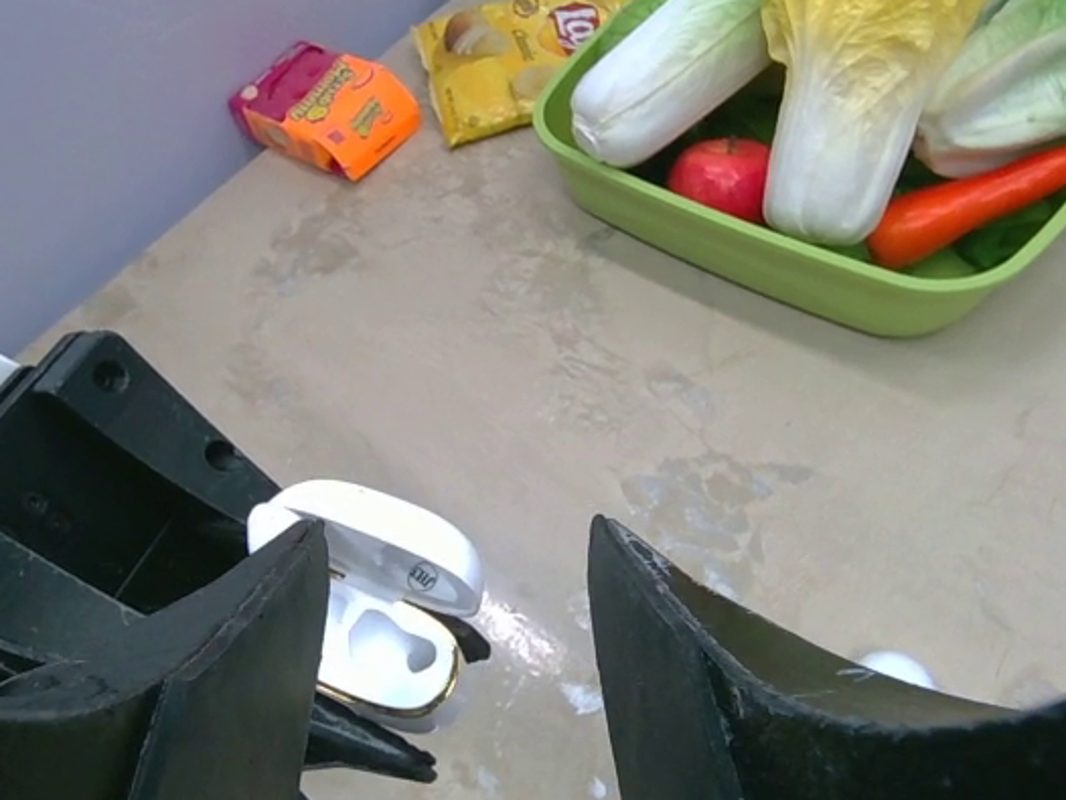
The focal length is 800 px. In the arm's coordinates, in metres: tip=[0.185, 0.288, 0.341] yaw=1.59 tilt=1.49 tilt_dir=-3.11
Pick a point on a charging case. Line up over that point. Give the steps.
Charging case: at (402, 564)
Spot straight below the gripper: (472, 576)
Error right in the picture ≈ -0.015 m
Error up in the picture ≈ 0.003 m
Picture right, in the arm's axes = (cos(yaw), sin(yaw)) = (cos(1.59), sin(1.59)) = (-0.019, 1.000)
Picture up, in the arm's axes = (-sin(yaw), cos(yaw)) = (-1.000, -0.019)
Move = error right × picture right + error up × picture up = -0.015 × (-0.019, 1.000) + 0.003 × (-1.000, -0.019) = (-0.003, -0.015) m
Target = tip + move = (0.185, 0.288) + (-0.003, -0.015) = (0.182, 0.273) m
Length of the move = √((-0.003)² + (-0.015)²) = 0.015 m
Lined up already (within 0.02 m)? 0.015 < 0.02, so yes
